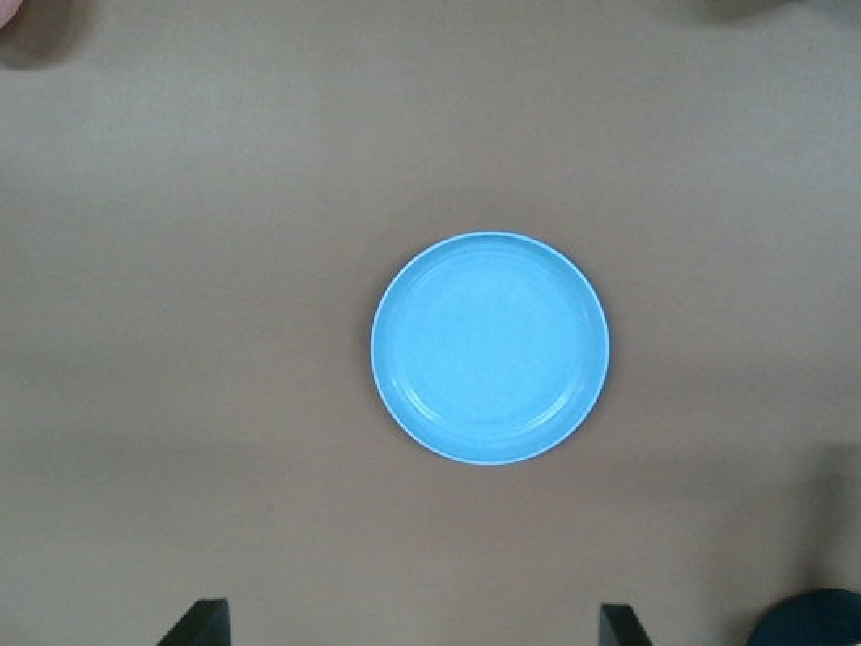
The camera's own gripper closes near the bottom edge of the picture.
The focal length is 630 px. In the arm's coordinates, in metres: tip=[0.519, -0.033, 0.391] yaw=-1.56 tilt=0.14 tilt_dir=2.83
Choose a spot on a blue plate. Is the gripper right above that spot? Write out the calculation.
Blue plate: at (487, 331)
Spot straight below the gripper: (464, 349)
Offset right in the picture ≈ 0.020 m
Offset up in the picture ≈ 0.016 m
Picture right, in the arm's axes = (cos(yaw), sin(yaw)) = (cos(-1.56), sin(-1.56)) = (0.011, -1.000)
Picture up, in the arm's axes = (-sin(yaw), cos(yaw)) = (1.000, 0.011)
Move = offset right × picture right + offset up × picture up = 0.020 × (0.011, -1.000) + 0.016 × (1.000, 0.011) = (0.016, -0.020) m
New position = tip + move = (0.519, -0.033) + (0.016, -0.020) = (0.535, -0.053) m
Distance to move = √(0.016² + (-0.020)²) = 0.026 m
Lined up (within 0.02 m)? 0.026 ≥ 0.02, so no
